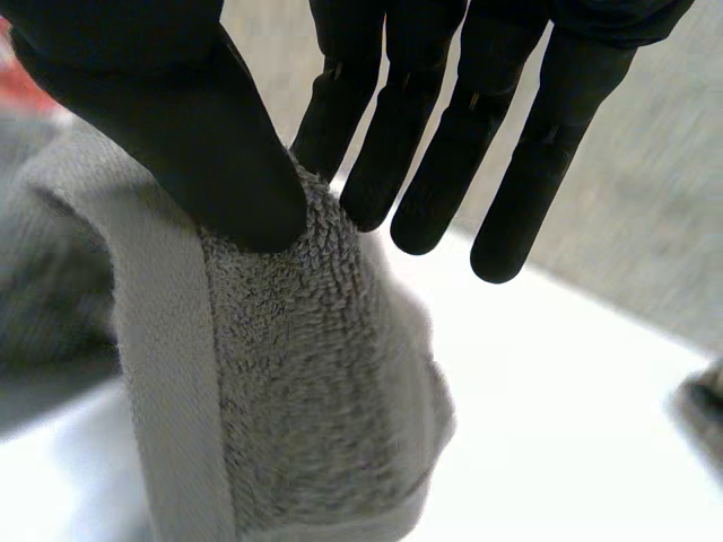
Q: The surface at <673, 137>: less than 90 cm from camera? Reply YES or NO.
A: YES.
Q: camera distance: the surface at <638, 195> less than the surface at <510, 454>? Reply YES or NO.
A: NO.
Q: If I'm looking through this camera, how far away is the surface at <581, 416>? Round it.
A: Roughly 31 cm.
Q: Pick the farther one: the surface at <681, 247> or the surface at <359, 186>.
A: The surface at <681, 247>.
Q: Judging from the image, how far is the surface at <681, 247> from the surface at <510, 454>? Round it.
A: Roughly 50 cm.
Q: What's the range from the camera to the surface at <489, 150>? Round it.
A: Roughly 64 cm.
